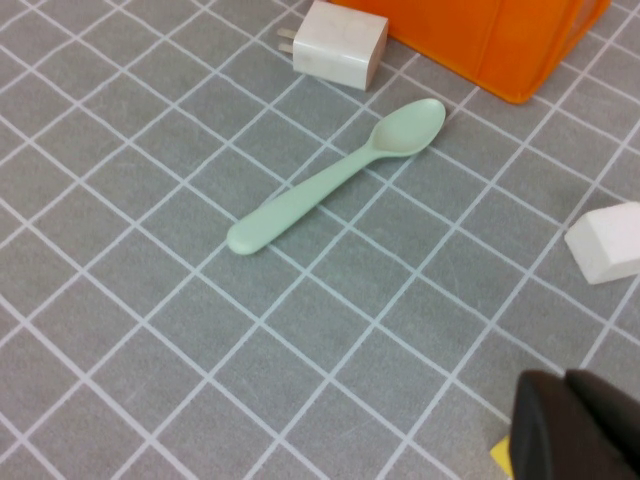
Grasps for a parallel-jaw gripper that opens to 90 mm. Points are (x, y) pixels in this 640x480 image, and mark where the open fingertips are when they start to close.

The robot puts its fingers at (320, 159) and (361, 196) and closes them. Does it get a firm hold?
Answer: Yes

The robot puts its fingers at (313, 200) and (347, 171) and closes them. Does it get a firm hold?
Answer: No

